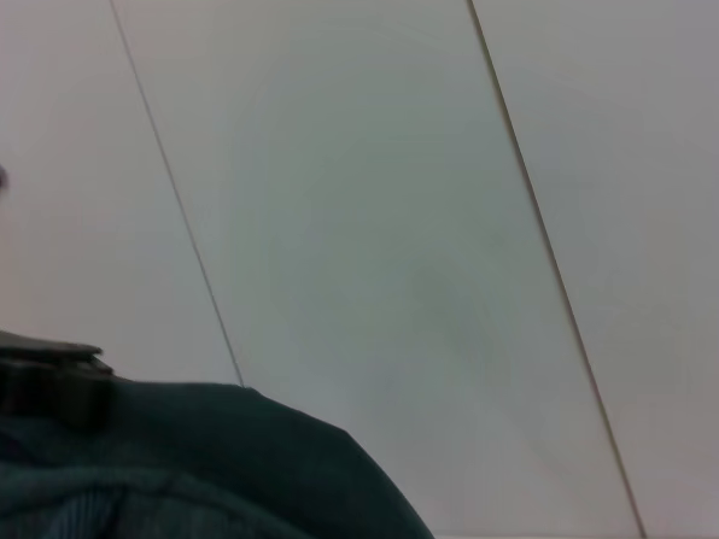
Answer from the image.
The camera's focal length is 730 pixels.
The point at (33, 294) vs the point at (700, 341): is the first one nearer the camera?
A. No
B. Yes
A
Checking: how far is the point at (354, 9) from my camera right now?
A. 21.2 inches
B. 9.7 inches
A
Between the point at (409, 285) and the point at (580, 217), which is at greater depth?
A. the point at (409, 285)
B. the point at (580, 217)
A
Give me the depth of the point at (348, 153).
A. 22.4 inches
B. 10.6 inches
A
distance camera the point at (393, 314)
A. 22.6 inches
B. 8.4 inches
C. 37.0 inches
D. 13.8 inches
A
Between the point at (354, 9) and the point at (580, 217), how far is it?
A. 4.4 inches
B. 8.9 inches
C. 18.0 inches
B
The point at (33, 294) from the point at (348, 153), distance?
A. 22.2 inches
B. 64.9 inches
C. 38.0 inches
A
